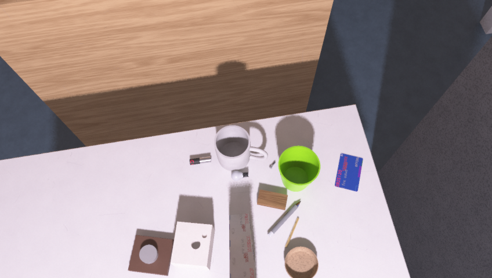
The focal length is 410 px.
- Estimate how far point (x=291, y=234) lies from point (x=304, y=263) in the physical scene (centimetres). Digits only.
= 6.7
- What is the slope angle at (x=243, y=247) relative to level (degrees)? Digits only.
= 50
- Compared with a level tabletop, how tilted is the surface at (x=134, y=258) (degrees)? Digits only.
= 0
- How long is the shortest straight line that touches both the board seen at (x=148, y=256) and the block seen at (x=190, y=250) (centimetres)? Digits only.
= 1.2
